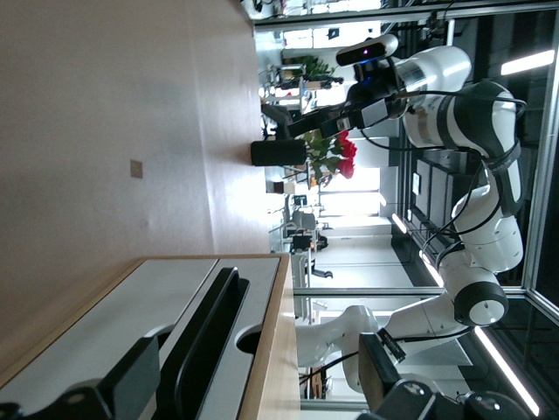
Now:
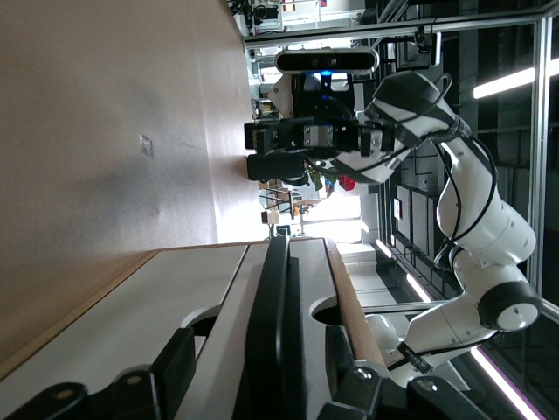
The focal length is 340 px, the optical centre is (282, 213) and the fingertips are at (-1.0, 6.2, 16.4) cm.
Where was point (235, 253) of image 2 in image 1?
[205, 267]
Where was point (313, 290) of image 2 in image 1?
[246, 317]
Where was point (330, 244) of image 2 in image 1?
[282, 267]
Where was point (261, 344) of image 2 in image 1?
[166, 389]
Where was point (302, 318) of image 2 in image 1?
[225, 348]
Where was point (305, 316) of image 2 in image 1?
[228, 345]
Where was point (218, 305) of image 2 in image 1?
[173, 324]
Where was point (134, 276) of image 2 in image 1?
[118, 289]
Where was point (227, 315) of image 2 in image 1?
[173, 337]
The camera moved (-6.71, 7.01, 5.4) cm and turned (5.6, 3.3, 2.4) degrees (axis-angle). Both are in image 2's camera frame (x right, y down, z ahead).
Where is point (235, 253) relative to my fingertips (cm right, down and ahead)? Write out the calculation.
In image 1: (205, 267)
Lens distortion: small
Without the rotation = (205, 267) rotated by (-5.6, -3.3, -2.4) degrees = (185, 307)
Parallax in y = 307 − 253 = 54 px
Pixels from centre = 307 − 213 = 94 px
Depth = (focal length × move down − pixels from centre × move ahead) / parallax = (340 × 7.01 − 94 × 5.4) / 54 = (2383.4 − 507.6) / 54 = 1875.8 / 54 = 34.7 cm
Right of the camera = (x − centre x) × depth / focal length = (235 − 282) × 34.7 / 340 = -4.8 cm
Down from the camera = (y − centre y) × depth / focal length = (253 − 213) × 34.7 / 340 = 4.1 cm
From the fingertips = (right, down, depth) − fingertips = (-4.8, 4.1, 34.7) − (-1.0, 6.2, 16.4) = (-3.8, -2.1, 18.3) cm
If I closed now, would that point be between the fingertips? no
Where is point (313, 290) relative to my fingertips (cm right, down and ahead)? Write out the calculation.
In image 1: (246, 317)
Lens distortion: small
Without the rotation = (246, 317) rotated by (-5.6, -3.3, -2.4) degrees = (230, 357)
Parallax in x = 230 − 313 = -83 px
Pixels from centre = 230 − 282 = -52 px
Depth = (focal length × move right − pixels from centre × move ahead) / parallax = (340 × (-6.71) − (-52) × 5.4) / (-83) = (-2281.4 − (-280.8)) / (-83) = -2000.6 / (-83) = 24.1 cm
Right of the camera = (x − centre x) × depth / focal length = (313 − 282) × 24.1 / 340 = 2.2 cm
Down from the camera = (y − centre y) × depth / focal length = (290 − 213) × 24.1 / 340 = 5.5 cm
From the fingertips = (right, down, depth) − fingertips = (2.2, 5.5, 24.1) − (-1.0, 6.2, 16.4) = (3.2, -0.7, 7.7) cm
If I closed now, would that point be between the fingertips? no
